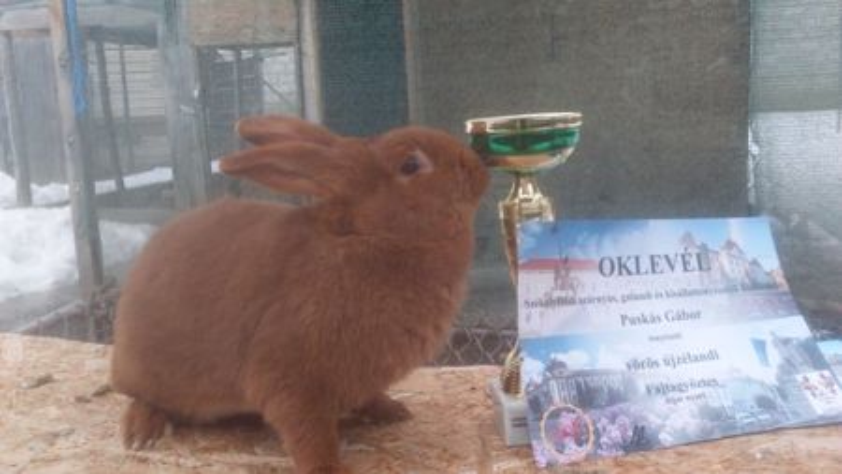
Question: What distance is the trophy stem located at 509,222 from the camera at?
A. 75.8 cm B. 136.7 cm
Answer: B

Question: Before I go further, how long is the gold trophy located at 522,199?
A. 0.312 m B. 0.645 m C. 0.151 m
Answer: A

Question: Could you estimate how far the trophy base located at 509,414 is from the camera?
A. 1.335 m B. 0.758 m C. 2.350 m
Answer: A

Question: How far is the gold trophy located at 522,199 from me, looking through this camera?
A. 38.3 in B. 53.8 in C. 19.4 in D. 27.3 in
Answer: B

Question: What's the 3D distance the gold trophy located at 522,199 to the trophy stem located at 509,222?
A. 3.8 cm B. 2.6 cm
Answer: B

